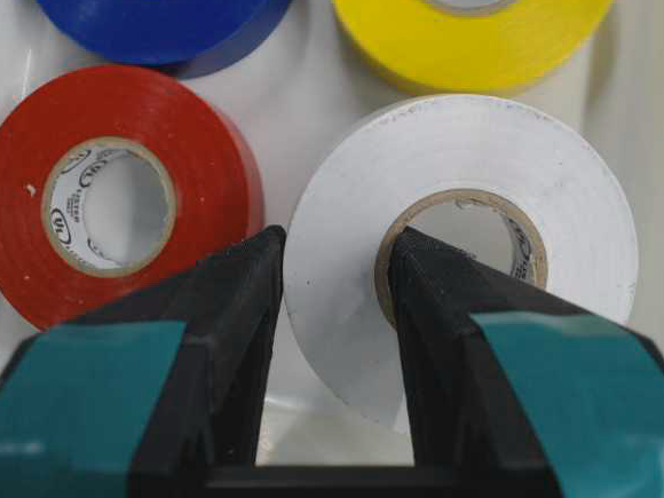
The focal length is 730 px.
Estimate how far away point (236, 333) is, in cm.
10.0
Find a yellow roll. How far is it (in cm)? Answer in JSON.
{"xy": [429, 48], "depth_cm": 17.8}
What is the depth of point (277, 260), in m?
0.146
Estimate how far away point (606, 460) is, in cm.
6.4
